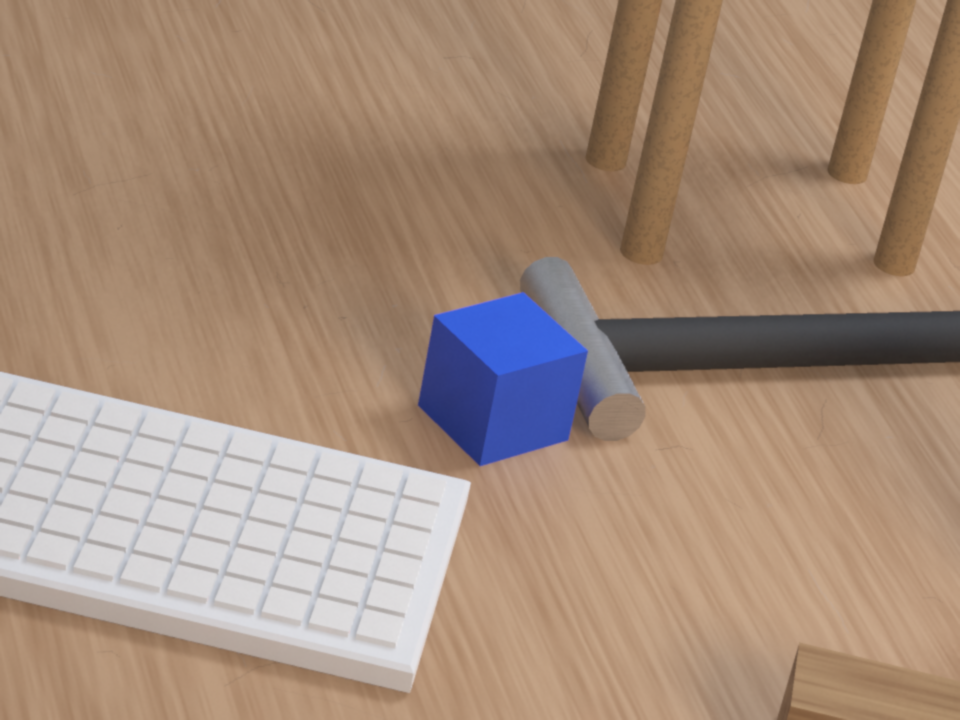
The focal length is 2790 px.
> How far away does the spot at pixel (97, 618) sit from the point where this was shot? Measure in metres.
1.09m
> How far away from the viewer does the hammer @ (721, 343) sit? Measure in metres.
1.29m
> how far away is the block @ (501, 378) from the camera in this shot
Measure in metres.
1.19m
